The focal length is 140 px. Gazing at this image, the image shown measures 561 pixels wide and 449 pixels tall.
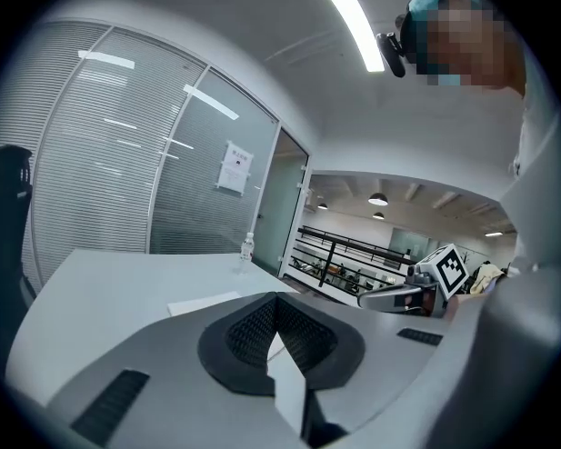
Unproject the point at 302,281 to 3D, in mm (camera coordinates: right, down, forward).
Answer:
(384, 996, 2270)

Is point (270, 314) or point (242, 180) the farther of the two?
point (242, 180)

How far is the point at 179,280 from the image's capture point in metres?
0.454

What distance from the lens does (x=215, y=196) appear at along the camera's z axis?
124.7 cm

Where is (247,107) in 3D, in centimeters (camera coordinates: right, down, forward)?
(-35.5, -129.8, 121.5)

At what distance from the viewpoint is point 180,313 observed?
0.295m

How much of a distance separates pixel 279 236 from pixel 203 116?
1996mm

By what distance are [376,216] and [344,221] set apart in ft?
4.304

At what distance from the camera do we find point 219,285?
20.55 inches

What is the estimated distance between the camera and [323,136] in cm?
235.8

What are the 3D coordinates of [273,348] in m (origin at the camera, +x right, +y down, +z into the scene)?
(-0.017, 0.321, 0.279)

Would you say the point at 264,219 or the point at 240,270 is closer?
the point at 240,270

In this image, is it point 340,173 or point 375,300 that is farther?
point 340,173

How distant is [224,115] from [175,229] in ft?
3.849

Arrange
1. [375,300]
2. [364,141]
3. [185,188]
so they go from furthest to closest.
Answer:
[364,141]
[185,188]
[375,300]

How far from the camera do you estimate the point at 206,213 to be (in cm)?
121.6

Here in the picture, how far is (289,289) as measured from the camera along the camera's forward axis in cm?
65.2

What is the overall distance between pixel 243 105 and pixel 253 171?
2.469 feet

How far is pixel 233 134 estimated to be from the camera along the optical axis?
120.0 cm

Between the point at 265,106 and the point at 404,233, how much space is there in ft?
20.356

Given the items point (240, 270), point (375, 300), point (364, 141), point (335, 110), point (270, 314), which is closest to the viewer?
point (270, 314)

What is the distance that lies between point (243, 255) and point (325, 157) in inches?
91.82

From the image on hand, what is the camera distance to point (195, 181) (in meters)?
1.065
